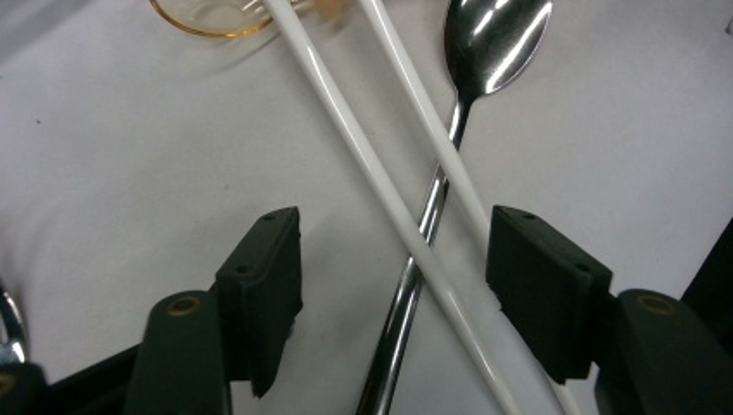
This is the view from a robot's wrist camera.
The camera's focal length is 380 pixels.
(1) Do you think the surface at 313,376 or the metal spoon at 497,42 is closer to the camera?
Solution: The surface at 313,376.
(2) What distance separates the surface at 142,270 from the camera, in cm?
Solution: Around 11.4 centimeters.
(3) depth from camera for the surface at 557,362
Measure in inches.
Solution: Around 2.9 inches.
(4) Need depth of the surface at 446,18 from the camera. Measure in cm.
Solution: Around 14.0 centimeters.
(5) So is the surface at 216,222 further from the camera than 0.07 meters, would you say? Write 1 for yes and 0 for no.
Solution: 1
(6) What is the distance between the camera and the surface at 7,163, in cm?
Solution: Around 11.3 centimeters.
